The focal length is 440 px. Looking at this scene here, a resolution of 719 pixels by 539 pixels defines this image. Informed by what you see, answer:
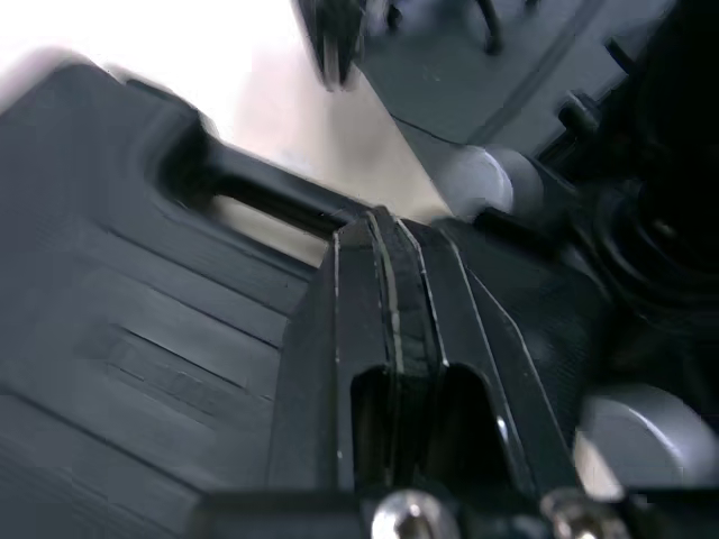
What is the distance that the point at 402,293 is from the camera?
64 millimetres

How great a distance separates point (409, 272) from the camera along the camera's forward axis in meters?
0.067

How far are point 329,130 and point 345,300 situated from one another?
0.694ft

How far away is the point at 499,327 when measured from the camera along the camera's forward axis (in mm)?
61

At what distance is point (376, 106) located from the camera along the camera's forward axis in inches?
10.94

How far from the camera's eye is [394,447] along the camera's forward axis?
2.37 inches

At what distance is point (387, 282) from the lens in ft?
0.215

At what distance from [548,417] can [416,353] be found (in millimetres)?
18

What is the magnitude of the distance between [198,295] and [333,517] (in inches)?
4.14

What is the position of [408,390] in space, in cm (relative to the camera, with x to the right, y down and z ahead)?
(0.6, 1.6, 5.7)

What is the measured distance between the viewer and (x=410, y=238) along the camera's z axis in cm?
7.3

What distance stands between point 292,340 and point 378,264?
0.017 m

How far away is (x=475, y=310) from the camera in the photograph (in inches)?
2.47

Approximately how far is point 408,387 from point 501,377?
0.039 feet

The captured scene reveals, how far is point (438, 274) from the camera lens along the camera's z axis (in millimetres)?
67

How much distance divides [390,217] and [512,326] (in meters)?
0.029

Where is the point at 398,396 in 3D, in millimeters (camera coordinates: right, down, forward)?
(5, 17, 57)

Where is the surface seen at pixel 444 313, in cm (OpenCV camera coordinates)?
(1.2, 0.6, 6.2)
